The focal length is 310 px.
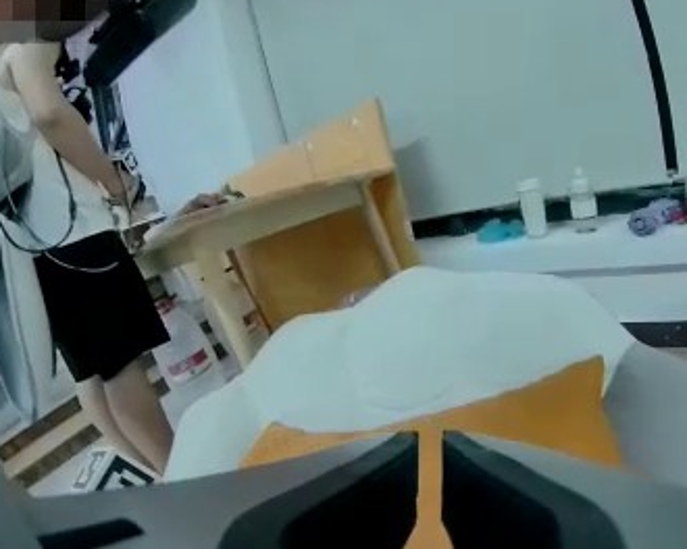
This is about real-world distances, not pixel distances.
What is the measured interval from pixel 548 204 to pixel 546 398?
1018 millimetres

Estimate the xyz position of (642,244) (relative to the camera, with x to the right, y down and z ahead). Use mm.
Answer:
(789, -88, 599)

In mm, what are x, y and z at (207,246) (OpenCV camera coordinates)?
(-303, -61, 700)

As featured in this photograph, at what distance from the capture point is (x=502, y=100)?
3.024 feet

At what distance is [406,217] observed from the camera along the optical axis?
3.733 ft

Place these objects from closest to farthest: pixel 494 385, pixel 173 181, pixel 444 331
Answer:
pixel 494 385
pixel 444 331
pixel 173 181

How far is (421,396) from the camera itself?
45.9cm

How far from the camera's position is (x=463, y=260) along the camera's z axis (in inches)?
41.60

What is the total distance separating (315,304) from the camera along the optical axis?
5.444ft

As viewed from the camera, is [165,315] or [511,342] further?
[165,315]

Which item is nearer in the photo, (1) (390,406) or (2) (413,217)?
(1) (390,406)

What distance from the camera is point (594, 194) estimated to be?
31.84 inches

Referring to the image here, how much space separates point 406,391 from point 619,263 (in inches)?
28.92

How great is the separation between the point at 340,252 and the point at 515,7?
116.4 cm

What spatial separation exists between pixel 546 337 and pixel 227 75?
1.944 m

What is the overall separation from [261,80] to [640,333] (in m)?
2.151

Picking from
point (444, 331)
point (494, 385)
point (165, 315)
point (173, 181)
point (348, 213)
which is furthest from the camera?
point (173, 181)

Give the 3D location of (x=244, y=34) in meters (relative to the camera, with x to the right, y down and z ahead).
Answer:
(-0.636, -1.367, 1.600)

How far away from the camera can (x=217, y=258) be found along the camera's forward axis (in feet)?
2.353

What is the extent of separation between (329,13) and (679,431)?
5.933 ft

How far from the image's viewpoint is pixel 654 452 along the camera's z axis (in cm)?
17.6

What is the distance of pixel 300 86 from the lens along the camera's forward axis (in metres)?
1.548

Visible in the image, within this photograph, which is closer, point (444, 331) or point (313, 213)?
point (444, 331)
